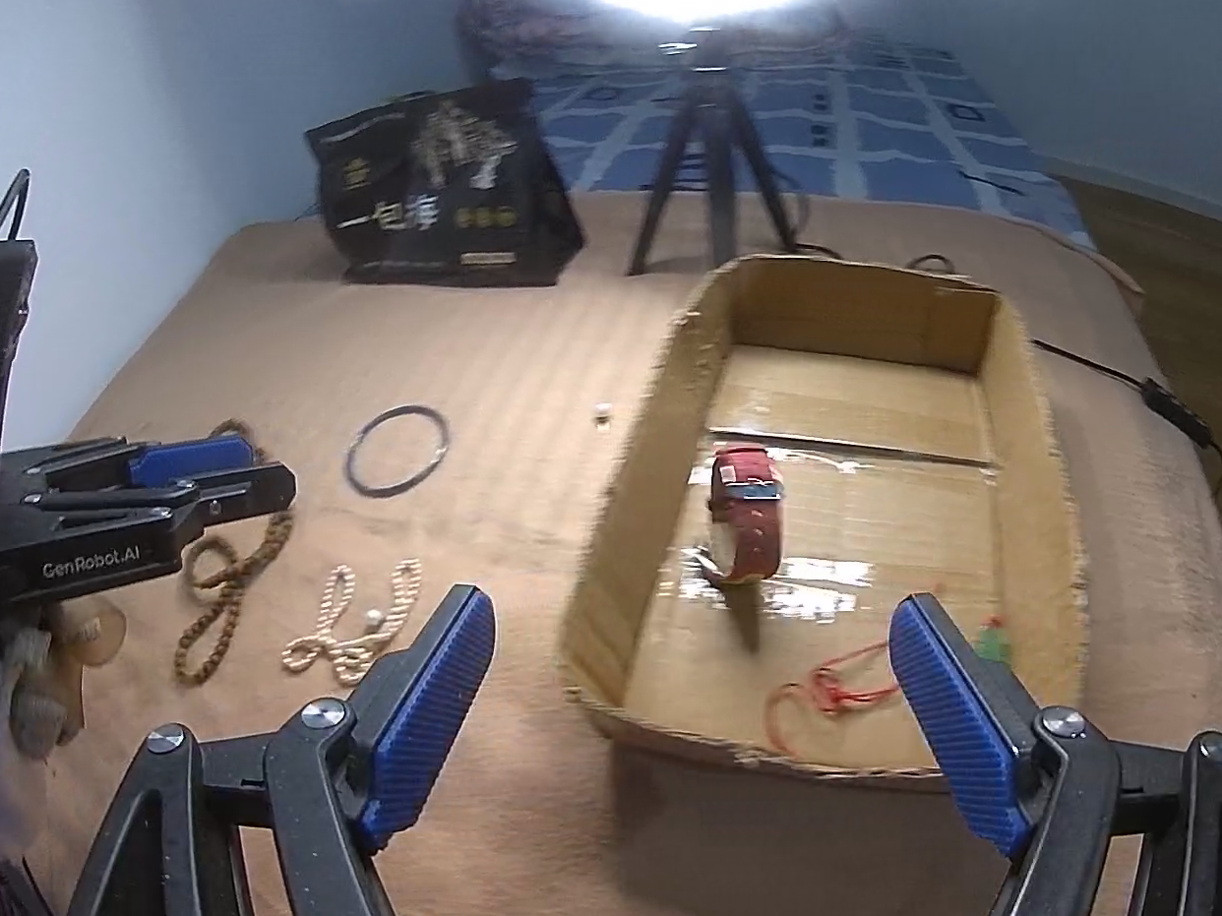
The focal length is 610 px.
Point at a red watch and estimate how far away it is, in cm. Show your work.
Pixel: (748, 523)
Edge pixels: (738, 585), (750, 443)
Apparent span = √((750 - 738)² + (585 - 443)²) = 143 px
Physical span ≈ 5.8 cm
Depth = focal length × physical span / apparent span = 610 × 5.8 / 143 = 24.7 cm
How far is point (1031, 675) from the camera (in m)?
0.19
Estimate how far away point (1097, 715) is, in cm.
20.0
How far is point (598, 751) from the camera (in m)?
0.22
